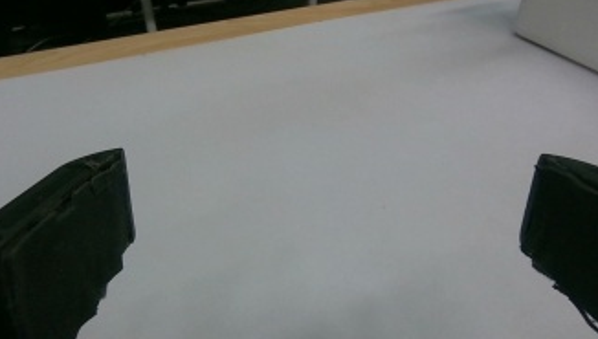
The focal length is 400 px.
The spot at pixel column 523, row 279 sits 0.211 metres from the camera.
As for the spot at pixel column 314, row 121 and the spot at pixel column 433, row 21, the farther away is the spot at pixel column 433, row 21.
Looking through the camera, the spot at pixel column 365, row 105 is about 0.327 metres away.
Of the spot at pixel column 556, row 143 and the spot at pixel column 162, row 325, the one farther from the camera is the spot at pixel column 556, row 143.
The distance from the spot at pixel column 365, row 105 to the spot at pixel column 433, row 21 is 0.214 metres.
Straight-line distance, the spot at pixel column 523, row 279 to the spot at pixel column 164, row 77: 0.307 metres.
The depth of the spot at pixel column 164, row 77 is 0.349 metres.
